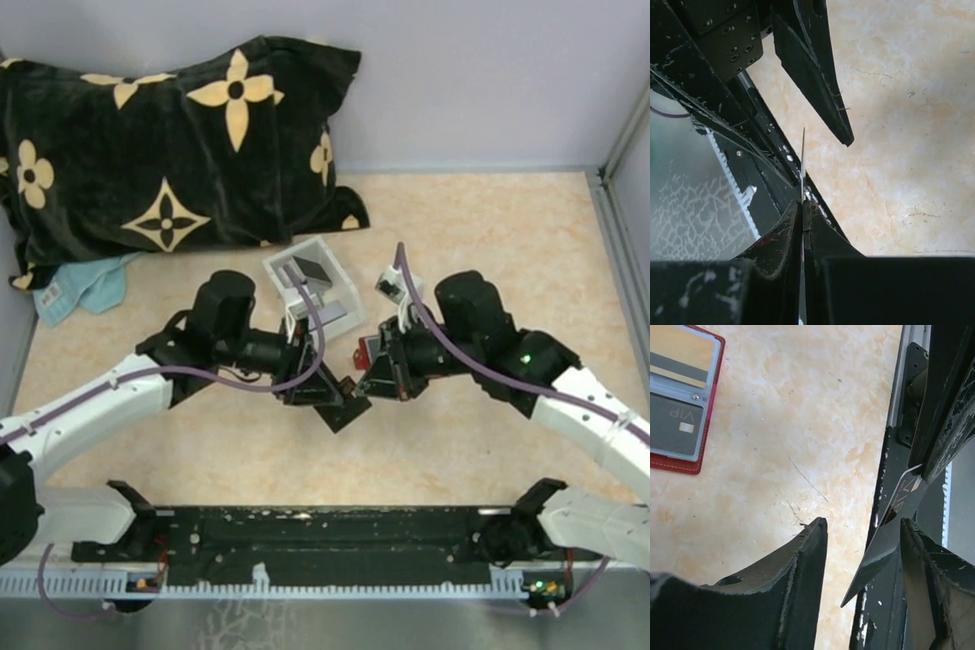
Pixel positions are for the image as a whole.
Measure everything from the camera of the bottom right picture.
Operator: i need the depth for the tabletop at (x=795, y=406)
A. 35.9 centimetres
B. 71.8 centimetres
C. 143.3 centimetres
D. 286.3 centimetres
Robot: A. 35.9 centimetres
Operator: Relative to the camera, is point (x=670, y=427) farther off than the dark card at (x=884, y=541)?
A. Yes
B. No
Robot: A. Yes
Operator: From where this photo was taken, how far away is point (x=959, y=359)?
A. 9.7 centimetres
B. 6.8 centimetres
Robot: A. 9.7 centimetres
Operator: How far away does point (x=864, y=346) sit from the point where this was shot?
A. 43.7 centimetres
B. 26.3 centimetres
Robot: A. 43.7 centimetres
